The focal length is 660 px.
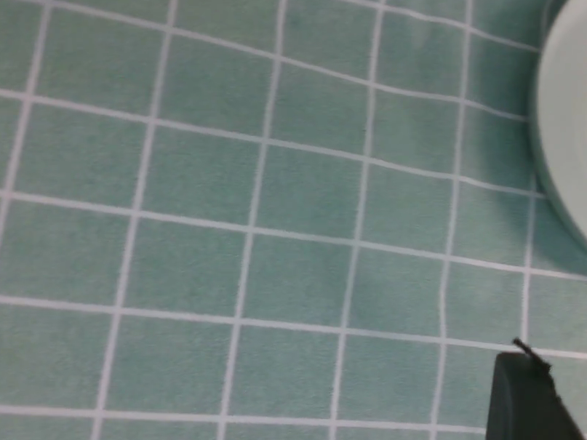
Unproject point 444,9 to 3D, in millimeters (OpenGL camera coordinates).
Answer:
(77, 108, -335)

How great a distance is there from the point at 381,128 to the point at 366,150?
0.015m

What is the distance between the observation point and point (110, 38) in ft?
0.923

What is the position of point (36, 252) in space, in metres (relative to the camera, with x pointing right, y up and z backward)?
(-0.097, -0.012, -0.259)

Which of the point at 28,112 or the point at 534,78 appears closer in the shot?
the point at 28,112

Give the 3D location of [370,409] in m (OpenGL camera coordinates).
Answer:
(0.035, -0.085, -0.292)

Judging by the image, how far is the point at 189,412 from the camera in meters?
0.267

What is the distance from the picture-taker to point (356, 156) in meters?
0.309

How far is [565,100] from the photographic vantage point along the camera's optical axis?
0.338m

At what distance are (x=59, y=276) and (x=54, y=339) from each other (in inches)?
0.94

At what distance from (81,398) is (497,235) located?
0.206m

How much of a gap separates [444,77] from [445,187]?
0.056m

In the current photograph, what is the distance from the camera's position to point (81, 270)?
10.35 inches

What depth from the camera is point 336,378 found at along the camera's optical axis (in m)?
0.289

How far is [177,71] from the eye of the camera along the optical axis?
0.945 ft

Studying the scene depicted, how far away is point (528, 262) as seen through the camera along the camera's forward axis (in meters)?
0.331

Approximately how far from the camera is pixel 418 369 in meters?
0.302

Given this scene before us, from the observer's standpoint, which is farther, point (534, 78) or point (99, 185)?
point (534, 78)

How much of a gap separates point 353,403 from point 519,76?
190 millimetres

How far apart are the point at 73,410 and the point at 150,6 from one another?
0.551ft
